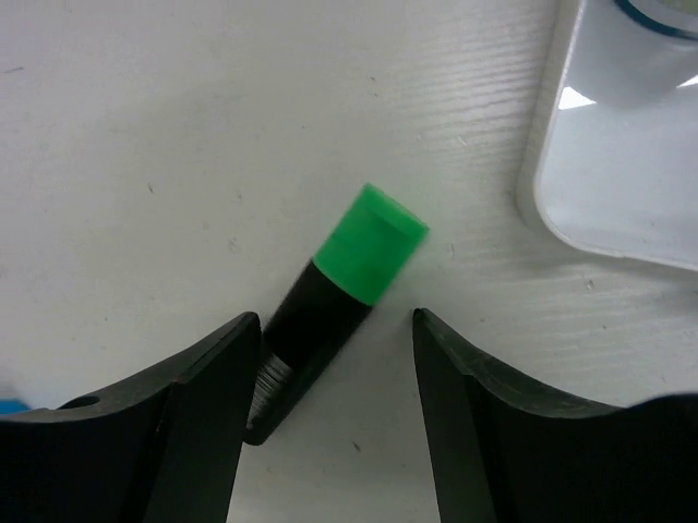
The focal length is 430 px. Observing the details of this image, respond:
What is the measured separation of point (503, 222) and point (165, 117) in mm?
131

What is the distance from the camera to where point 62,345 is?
18.9cm

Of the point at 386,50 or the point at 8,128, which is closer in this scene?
the point at 386,50

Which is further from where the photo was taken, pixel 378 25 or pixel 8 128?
pixel 8 128

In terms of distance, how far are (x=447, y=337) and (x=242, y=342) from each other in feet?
0.188

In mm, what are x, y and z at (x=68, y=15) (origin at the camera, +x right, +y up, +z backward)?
(-112, 99, -169)

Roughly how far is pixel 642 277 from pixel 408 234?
7.5 cm

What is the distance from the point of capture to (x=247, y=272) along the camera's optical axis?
0.164 m

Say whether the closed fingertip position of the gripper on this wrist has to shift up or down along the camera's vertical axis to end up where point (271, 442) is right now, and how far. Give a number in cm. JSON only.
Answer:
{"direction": "down", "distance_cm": 5.1}

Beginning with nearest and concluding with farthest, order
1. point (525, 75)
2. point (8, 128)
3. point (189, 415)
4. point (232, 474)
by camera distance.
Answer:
point (189, 415), point (232, 474), point (525, 75), point (8, 128)

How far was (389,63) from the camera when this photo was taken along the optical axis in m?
0.143

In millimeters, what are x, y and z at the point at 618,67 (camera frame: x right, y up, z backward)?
(79, 59, -126)

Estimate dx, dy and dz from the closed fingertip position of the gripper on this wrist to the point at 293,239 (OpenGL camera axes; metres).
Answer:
(-0.016, 0.029, -0.008)

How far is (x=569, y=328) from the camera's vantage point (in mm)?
141

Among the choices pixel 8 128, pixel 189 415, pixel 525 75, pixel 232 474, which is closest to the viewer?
pixel 189 415

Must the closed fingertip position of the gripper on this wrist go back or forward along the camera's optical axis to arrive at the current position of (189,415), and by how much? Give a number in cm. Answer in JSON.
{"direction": "back", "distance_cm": 6.5}

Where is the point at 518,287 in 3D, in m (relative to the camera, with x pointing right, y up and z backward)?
(0.056, -0.007, -0.144)

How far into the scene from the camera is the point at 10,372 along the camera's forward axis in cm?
19.8

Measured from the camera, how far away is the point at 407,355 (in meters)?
0.154

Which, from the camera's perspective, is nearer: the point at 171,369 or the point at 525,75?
the point at 171,369

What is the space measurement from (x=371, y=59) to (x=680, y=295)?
12.4cm

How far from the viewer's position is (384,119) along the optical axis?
14.6 centimetres

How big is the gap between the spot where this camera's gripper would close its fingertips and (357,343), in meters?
0.015

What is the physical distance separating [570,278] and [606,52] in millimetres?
69

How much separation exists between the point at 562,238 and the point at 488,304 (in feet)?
0.105

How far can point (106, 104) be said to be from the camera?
0.170 m

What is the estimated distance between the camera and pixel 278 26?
0.150 metres
